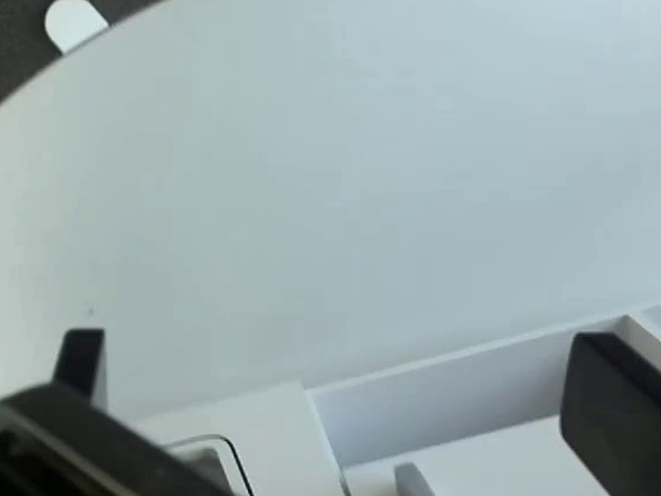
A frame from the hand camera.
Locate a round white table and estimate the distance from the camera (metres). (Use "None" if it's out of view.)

(419, 131), 0.70 m

